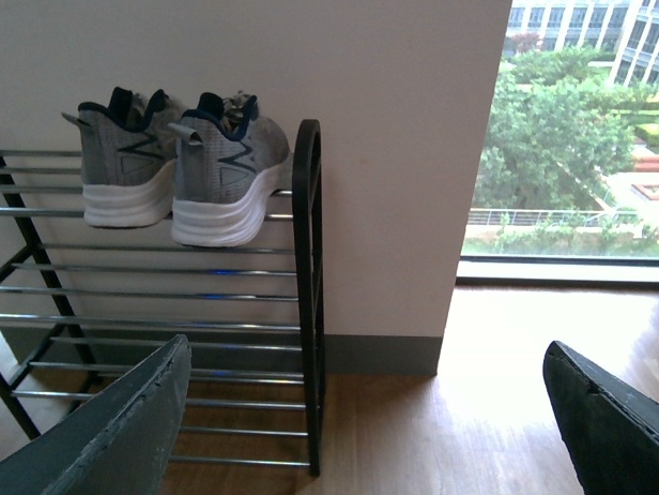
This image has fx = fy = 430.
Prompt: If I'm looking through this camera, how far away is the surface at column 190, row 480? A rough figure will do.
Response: 72 cm

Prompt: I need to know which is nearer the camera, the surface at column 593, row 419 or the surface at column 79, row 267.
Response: the surface at column 593, row 419

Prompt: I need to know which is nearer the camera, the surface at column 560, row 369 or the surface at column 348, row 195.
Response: the surface at column 560, row 369

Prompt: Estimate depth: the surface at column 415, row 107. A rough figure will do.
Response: 56 cm

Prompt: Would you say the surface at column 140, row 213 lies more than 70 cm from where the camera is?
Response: nope

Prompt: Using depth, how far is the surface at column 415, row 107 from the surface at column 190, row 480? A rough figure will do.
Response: 70 cm

